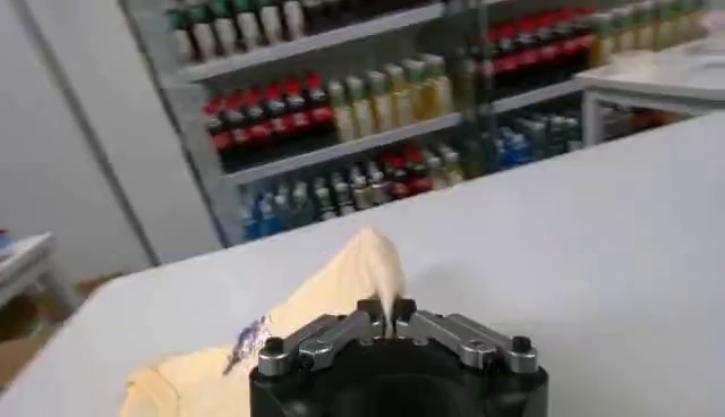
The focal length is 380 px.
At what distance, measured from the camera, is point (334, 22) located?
1.229 m

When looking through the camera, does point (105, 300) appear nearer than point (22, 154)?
Yes

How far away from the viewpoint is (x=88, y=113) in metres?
1.726

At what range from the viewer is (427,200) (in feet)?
1.927

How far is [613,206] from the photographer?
0.453 meters

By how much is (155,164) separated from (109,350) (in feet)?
5.456

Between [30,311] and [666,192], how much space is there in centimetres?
255.0

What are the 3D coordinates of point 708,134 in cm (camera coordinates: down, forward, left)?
(-12.1, 57.0, -52.9)

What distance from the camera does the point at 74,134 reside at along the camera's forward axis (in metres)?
1.745

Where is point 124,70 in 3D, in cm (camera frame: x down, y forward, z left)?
(-64.9, 168.6, 109.0)

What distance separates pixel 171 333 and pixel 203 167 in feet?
3.001

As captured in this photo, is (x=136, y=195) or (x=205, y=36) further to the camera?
(x=136, y=195)

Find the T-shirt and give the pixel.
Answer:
[341,283]

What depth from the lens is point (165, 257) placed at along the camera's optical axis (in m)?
2.034

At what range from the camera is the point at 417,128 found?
4.336ft

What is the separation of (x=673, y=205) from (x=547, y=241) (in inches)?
6.09

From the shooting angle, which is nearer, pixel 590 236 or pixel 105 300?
pixel 590 236

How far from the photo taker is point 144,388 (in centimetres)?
34.0
